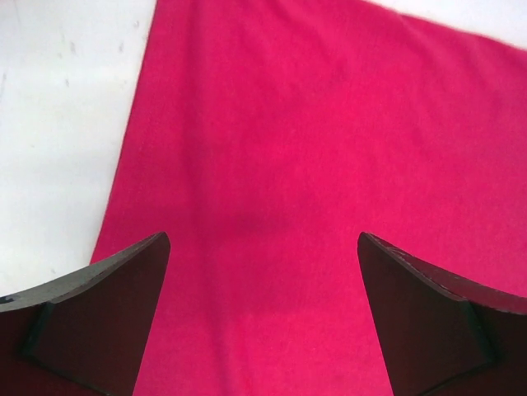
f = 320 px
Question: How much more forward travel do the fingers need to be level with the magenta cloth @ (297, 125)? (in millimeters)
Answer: I'd say 121 millimeters.

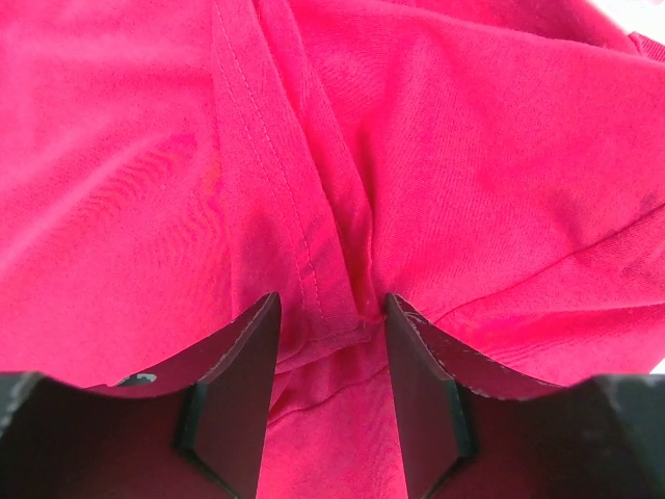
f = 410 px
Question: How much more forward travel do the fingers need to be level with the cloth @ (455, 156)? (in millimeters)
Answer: I'd say 33 millimeters.

